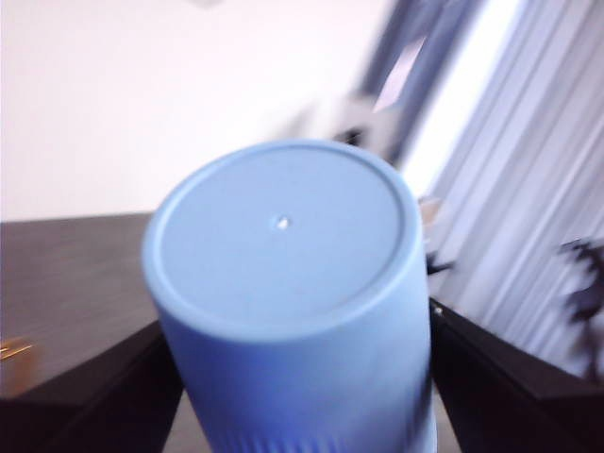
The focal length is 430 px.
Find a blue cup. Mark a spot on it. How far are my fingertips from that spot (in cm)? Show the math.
Where the fingertips would meet: pixel (308, 313), depth ≈ 13.3 cm
Blue cup: pixel (288, 282), depth ≈ 7.7 cm
Forward = object depth - fingertip depth = 7.7 - 13.3 = -5.6 cm
Right of the fingertips ≈ -0.4 cm
Down from the fingertips ≈ -1.7 cm
Total distance = sqrt(forward^2 + right^2 + down^2) = sqrt((-5.6)^2 + (-0.4)^2 + (-1.7)^2) = 5.9 cm
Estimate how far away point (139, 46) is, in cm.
71.2
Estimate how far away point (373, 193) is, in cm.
8.9
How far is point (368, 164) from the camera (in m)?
0.095
